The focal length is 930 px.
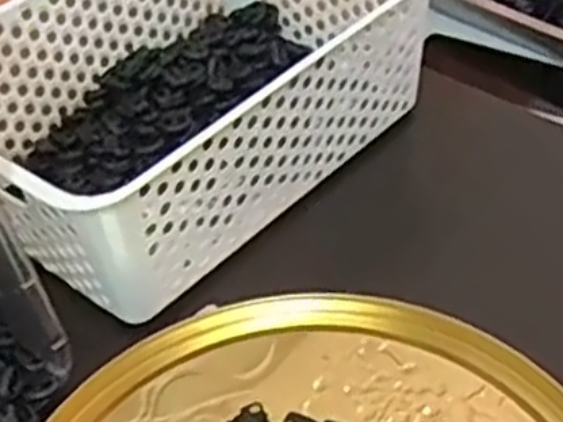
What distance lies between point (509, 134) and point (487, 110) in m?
0.023

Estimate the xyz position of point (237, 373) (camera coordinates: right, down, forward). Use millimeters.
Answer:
(-24, 87, 497)

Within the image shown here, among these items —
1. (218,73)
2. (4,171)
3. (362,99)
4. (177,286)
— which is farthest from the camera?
(218,73)

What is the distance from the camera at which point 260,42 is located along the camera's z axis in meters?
0.698

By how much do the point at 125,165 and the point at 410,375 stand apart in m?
0.250

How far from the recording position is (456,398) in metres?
0.475

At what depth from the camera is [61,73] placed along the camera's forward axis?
64.5 cm

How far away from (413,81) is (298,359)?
0.763 feet

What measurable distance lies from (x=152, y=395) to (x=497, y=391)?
0.589ft

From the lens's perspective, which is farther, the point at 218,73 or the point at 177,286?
the point at 218,73

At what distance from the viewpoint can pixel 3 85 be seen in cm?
61.3

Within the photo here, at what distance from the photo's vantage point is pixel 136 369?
50.2 cm

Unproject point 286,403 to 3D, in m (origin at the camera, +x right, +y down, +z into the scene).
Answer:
(0.002, 0.099, 0.477)

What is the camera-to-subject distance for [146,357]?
1.665 ft

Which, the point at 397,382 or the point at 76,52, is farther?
the point at 76,52

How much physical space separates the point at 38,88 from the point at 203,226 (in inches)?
7.00

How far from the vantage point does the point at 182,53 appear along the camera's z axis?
677 mm

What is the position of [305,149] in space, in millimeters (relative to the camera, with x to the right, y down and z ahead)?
(14, -38, 572)

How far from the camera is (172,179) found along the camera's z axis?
1.581 feet

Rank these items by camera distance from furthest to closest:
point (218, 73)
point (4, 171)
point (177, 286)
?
point (218, 73) → point (177, 286) → point (4, 171)

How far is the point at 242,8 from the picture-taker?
73.2cm

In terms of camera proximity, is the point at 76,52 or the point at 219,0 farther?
the point at 219,0

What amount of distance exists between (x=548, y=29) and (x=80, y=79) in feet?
1.398
